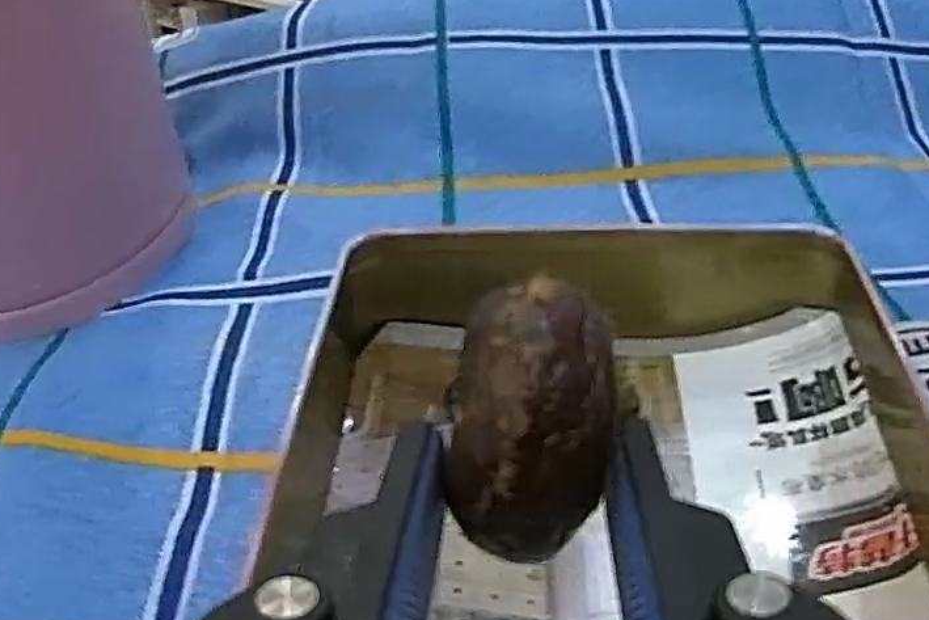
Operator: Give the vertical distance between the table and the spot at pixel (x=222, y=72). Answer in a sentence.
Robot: Its height is 3.0 cm.
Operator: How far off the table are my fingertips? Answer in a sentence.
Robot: I'd estimate 7.1 cm.
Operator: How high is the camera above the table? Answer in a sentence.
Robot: It's 17.4 cm up.
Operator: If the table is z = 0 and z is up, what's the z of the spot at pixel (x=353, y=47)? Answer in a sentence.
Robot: It's 3.8 cm up.
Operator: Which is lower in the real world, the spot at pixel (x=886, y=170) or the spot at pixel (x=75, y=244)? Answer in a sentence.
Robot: It's the spot at pixel (x=886, y=170).
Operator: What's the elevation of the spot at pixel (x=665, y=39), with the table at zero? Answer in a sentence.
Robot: Its height is 3.6 cm.
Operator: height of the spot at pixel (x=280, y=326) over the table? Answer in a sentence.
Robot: Its height is 0.0 cm.
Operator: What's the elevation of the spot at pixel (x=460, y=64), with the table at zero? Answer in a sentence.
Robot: It's 3.2 cm up.
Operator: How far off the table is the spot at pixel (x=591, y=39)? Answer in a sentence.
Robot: Its height is 3.7 cm.
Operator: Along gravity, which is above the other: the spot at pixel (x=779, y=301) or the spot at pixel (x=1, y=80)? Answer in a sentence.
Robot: The spot at pixel (x=1, y=80) is higher.
